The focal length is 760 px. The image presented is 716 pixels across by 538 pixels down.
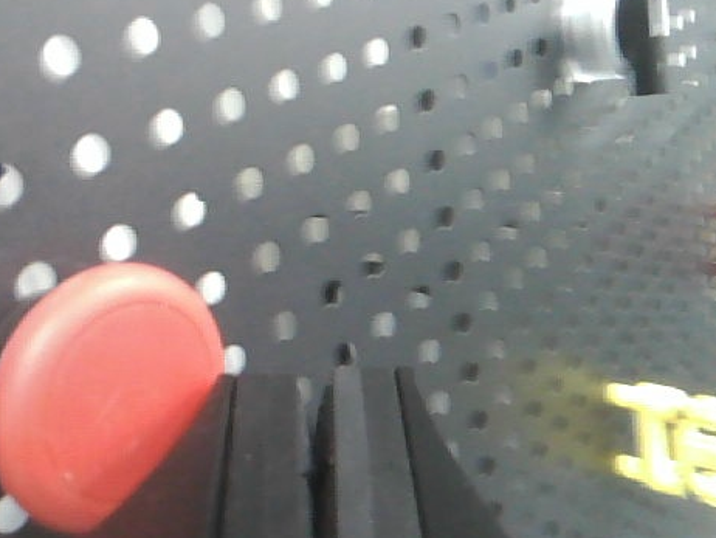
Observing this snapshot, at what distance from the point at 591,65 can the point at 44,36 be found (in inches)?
7.27

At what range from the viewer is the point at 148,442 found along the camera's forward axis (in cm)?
11.4

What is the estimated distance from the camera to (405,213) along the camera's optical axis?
0.19 meters

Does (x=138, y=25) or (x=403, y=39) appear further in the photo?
(x=403, y=39)

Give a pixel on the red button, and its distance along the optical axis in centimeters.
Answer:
(103, 394), 11.0 centimeters

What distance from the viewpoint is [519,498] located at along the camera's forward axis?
26.0cm

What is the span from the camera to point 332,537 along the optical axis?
0.256 feet

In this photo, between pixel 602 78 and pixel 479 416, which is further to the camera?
pixel 602 78

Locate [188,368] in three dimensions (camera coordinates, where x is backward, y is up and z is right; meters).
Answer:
(-0.117, -0.015, -0.026)

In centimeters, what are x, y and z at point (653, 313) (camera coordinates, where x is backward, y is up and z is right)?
(-34.7, -1.9, 12.9)

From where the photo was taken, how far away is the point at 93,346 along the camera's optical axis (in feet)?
0.36

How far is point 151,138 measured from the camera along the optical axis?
13.7 centimetres

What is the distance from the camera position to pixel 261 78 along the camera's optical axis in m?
0.15

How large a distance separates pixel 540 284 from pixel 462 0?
0.316 feet

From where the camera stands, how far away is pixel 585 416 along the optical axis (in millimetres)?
293

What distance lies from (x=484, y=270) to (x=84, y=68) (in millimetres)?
131

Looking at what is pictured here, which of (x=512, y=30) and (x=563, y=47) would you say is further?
(x=563, y=47)

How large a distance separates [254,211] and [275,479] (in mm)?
76
